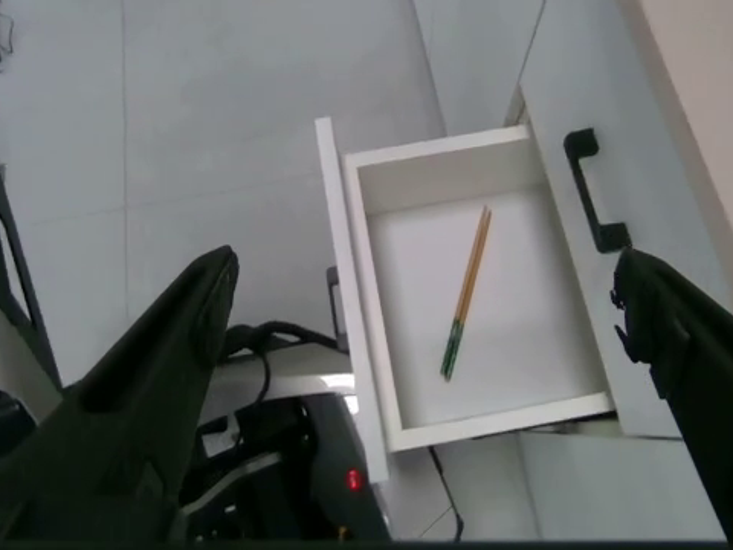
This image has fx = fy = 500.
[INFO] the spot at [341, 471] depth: 730 mm
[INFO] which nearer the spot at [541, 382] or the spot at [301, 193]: the spot at [541, 382]
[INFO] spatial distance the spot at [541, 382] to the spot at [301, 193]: 715 mm
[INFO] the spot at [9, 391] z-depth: 247 mm
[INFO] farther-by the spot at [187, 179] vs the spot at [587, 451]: 688 mm
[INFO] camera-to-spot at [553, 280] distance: 640 mm
